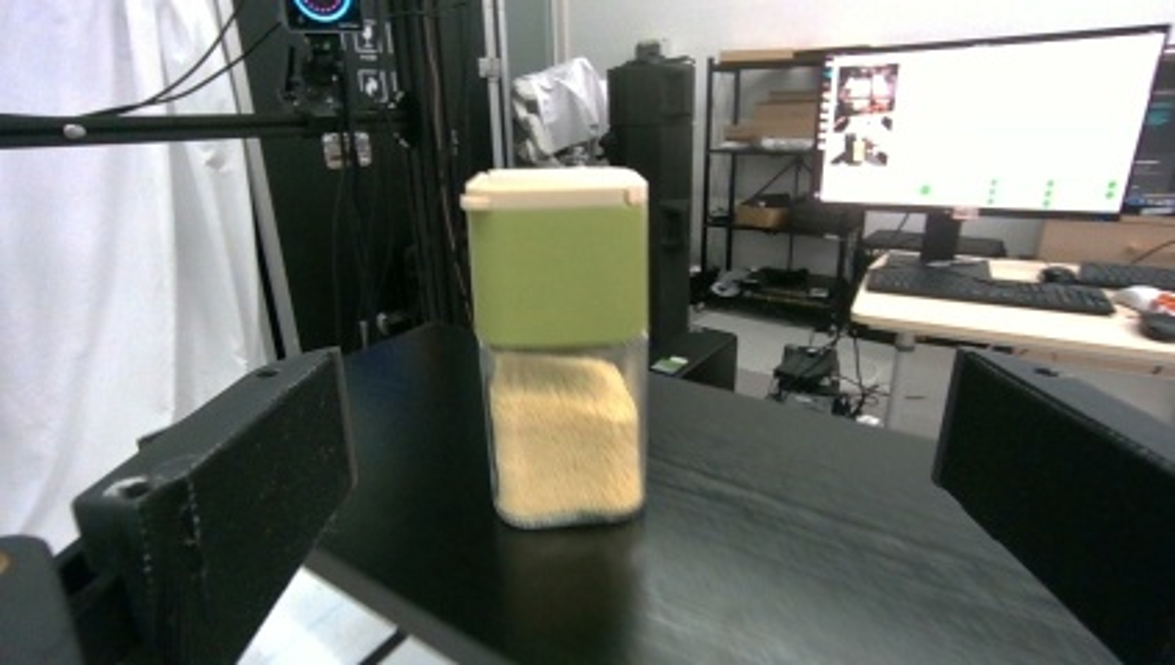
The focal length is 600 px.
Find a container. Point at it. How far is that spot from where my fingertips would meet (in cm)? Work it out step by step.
Where the fingertips would meet: at (634, 366), depth ~ 11.2 cm
Container: at (555, 217), depth ~ 19.1 cm
Ahead = object depth - fingertip depth = 19.1 - 11.2 = 7.9 cm
Right of the fingertips ~ -1.9 cm
Down from the fingertips ~ -4.2 cm
Distance = sqrt(ahead**2 + right**2 + down**2) = sqrt(7.9**2 + (-1.9)**2 + (-4.2)**2) = 9.1 cm
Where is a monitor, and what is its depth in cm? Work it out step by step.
Location: (985, 126)
Edge pixels: (986, 41), (1000, 212)
Apparent size = sqrt((1000 - 986)**2 + (212 - 41)**2) = 172 px
Actual size ~ 35.1 cm
Depth = focal length * actual size / apparent size = 600 * 35.1 / 172 = 122.4 cm
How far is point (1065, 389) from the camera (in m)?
0.08
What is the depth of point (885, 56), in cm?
131.8
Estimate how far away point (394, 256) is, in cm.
209.0
